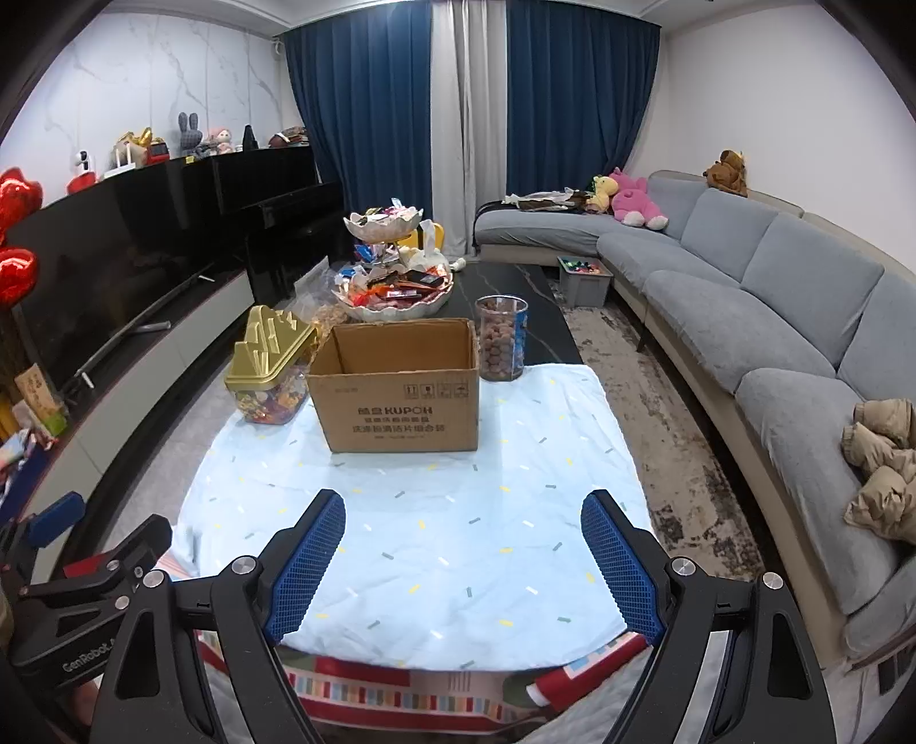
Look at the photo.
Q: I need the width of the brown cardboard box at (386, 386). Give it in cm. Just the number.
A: 22.8
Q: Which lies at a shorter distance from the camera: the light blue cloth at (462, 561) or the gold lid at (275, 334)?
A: light blue cloth
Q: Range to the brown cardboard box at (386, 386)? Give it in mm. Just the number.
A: 448
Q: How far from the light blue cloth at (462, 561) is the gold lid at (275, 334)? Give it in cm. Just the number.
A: 49.3
